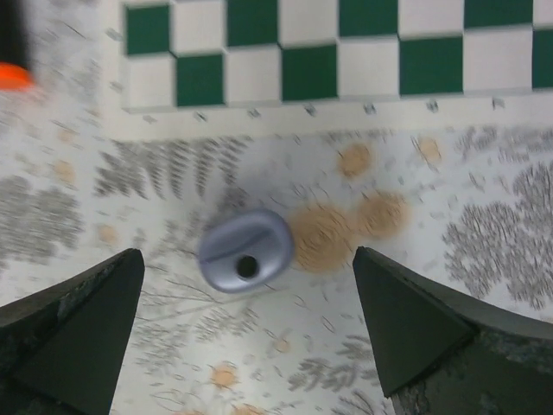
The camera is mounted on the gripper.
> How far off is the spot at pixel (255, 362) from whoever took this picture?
25.7 cm
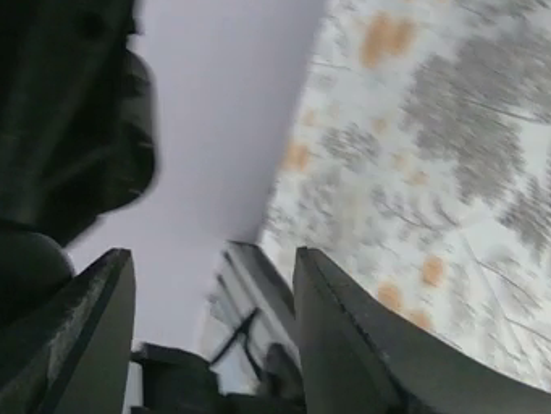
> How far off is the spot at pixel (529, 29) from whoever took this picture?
39.7 cm
